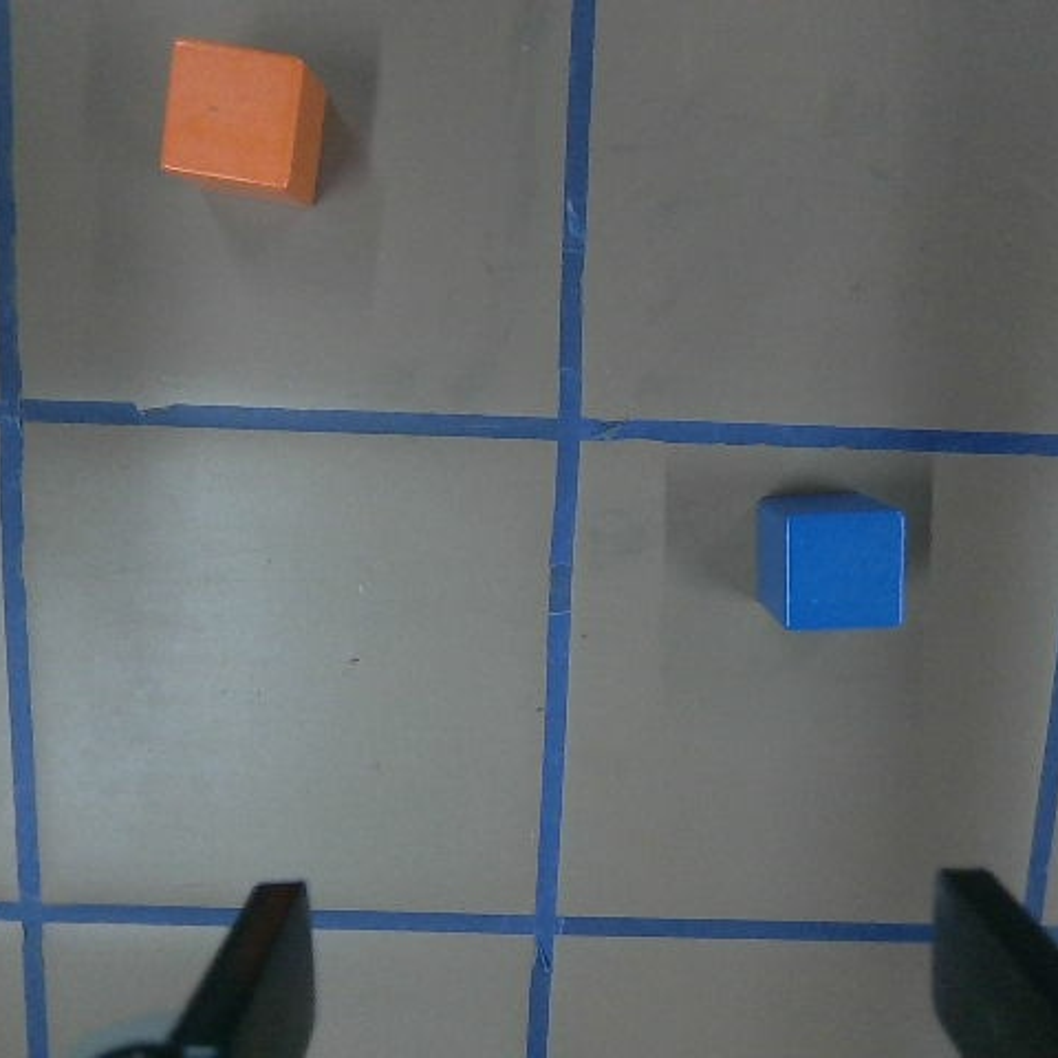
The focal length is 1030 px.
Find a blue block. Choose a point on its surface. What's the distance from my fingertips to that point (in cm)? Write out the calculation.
Where the fingertips would meet: pixel (615, 898), depth ≈ 16.0 cm
Blue block: pixel (829, 558), depth ≈ 41.3 cm
Ahead = object depth − fingertip depth = 41.3 − 16.0 = 25.3 cm
Right of the fingertips ≈ 10.5 cm
Down from the fingertips ≈ -4.6 cm
Total distance = √(ahead² + right² + down²) = √(25.3² + 10.5² + (-4.6)²) = 27.8 cm
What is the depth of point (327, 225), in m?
0.436
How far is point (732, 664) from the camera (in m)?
0.470
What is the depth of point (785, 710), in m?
0.475
